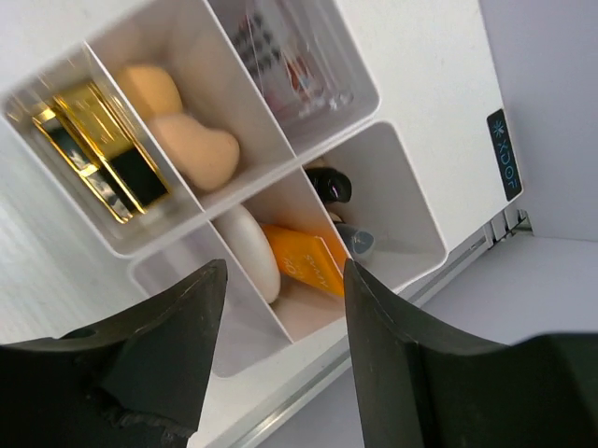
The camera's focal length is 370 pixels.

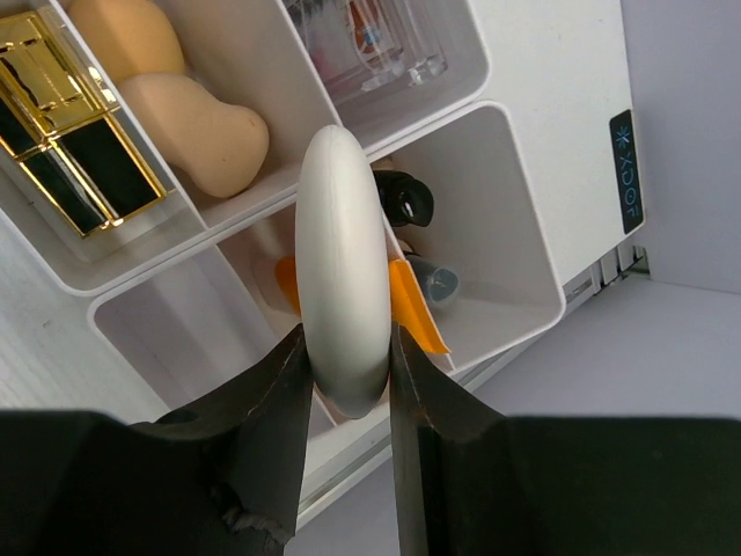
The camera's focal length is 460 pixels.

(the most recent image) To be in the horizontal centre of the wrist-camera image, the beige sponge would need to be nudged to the right.
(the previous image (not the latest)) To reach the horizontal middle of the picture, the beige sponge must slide right.
